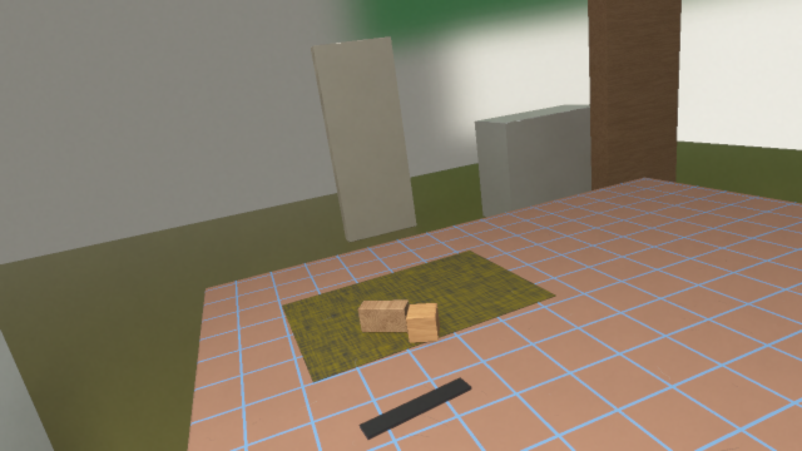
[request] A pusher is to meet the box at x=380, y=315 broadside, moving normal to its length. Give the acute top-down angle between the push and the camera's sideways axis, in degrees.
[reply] ~73 deg
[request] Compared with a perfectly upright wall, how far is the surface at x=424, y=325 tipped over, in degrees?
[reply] ~0 deg
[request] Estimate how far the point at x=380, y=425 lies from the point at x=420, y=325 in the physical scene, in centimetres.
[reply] ~13.5cm
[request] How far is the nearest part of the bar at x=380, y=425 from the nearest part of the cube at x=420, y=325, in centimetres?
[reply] ~7.2cm
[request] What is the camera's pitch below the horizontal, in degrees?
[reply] ~17 deg
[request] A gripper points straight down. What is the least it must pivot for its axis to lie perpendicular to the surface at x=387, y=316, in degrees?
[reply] ~89 deg
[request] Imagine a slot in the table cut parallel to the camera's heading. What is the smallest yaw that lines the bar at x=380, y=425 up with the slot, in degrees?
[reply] ~65 deg
